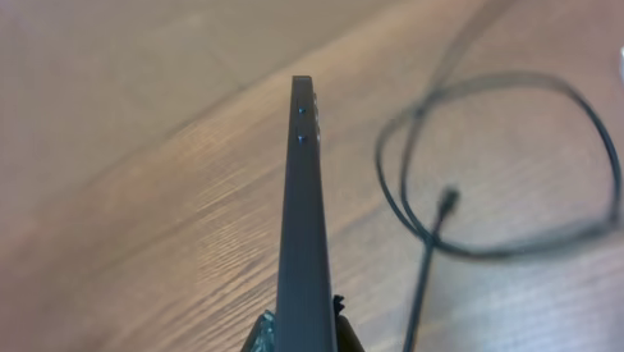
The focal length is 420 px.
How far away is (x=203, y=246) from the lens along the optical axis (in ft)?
1.46

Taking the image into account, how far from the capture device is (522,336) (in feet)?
0.92

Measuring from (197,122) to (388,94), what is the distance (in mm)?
270

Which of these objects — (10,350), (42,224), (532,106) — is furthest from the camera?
(42,224)

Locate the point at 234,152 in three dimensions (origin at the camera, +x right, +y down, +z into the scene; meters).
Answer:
(-0.094, -0.028, 0.506)

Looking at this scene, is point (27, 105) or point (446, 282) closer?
point (446, 282)

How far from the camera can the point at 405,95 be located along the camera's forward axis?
439 millimetres

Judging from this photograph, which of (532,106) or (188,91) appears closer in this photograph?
(532,106)

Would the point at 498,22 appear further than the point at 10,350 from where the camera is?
No

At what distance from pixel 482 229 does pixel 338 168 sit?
0.15m

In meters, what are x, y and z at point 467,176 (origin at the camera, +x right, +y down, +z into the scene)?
(0.135, 0.000, 0.360)

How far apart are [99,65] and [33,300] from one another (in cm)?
30.4

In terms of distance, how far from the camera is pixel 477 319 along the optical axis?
0.30m

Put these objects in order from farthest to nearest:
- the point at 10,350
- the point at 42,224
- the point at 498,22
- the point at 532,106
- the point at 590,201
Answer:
the point at 42,224
the point at 10,350
the point at 498,22
the point at 532,106
the point at 590,201

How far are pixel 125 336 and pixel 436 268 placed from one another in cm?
32.1

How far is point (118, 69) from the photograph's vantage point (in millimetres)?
506

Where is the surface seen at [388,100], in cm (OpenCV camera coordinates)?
(8.2, -8.1, 44.6)

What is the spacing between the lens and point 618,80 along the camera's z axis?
0.35 meters

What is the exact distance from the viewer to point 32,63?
47.6 cm

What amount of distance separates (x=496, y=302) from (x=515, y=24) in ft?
0.95

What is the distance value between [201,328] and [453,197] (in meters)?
0.26

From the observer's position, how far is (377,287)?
0.34m

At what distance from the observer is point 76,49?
477mm
